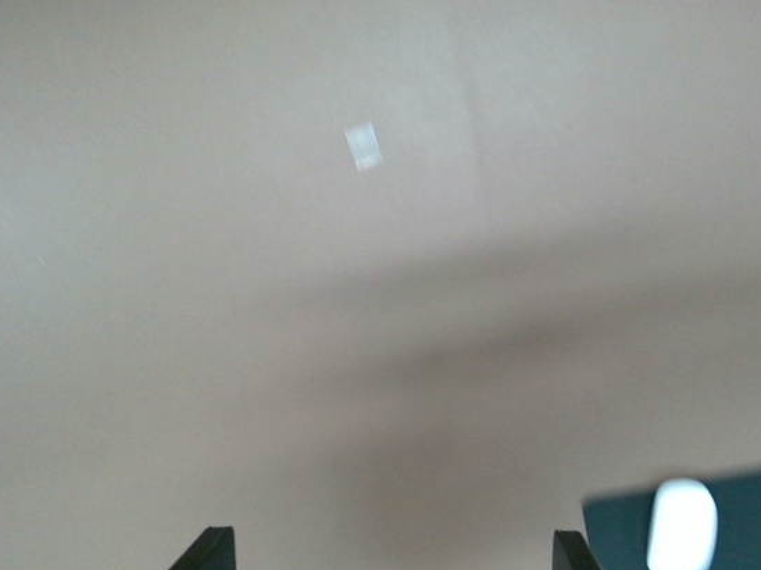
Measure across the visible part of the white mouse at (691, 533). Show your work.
True size ≈ 6.8 cm
Endpoints: (650, 528), (716, 536)
Size in pixels = sqrt((716 - 650)^2 + (536 - 528)^2) = 66 px
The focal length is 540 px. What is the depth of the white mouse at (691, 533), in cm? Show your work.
Depth = focal length * true size / size in pixels = 540 * 6.8 / 66 = 55.6 cm
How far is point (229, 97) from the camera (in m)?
0.45
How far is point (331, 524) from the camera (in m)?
0.57
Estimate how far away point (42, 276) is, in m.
0.50
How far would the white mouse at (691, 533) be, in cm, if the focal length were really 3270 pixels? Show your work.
Depth = focal length * true size / size in pixels = 3270 * 6.8 / 66 = 336.9 cm
